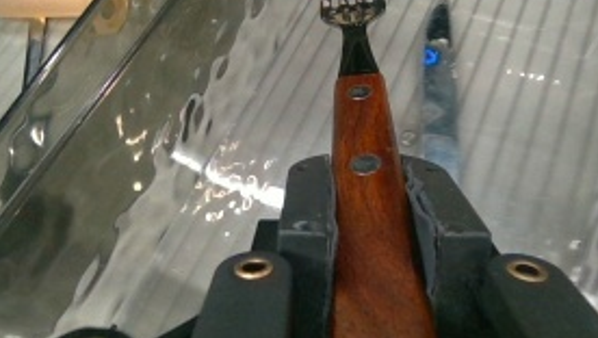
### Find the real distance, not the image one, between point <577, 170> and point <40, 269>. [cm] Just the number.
19.0

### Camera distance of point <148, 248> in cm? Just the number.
18.8

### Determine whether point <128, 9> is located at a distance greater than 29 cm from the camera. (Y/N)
N

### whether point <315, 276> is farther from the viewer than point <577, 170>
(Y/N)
N

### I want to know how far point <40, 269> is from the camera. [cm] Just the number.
13.6

